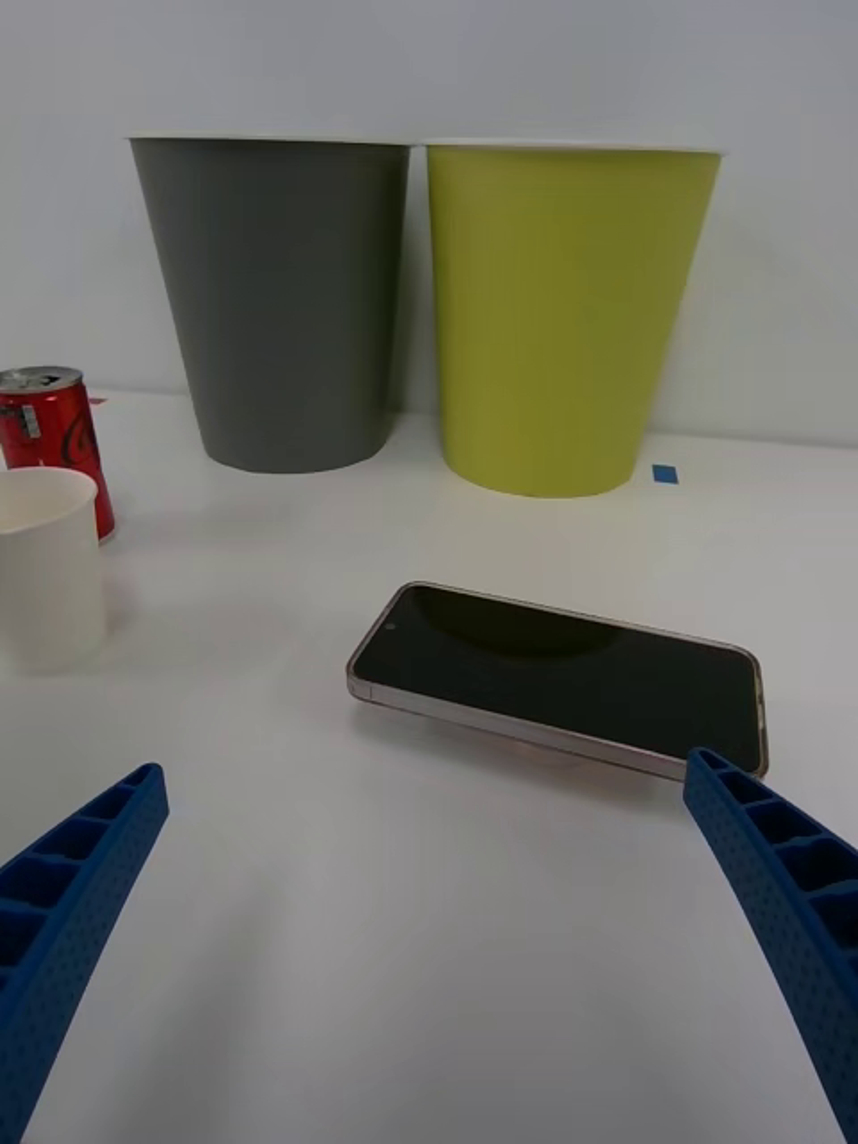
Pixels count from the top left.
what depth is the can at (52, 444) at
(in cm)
roughly 39.8 centimetres

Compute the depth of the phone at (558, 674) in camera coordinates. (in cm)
roughly 28.5 centimetres

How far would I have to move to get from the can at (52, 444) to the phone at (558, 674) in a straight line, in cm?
roughly 31.2 centimetres

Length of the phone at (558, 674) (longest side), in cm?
roughly 16.3 centimetres

